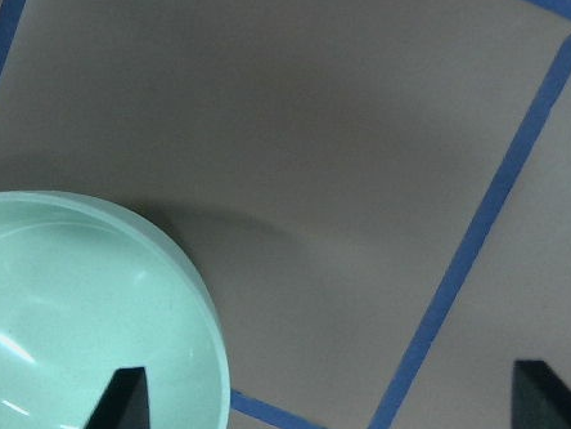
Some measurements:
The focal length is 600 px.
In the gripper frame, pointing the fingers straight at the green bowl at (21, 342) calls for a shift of 0.134 metres to the left and 0.039 metres down.
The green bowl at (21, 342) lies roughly 0.180 metres from the fingertips.
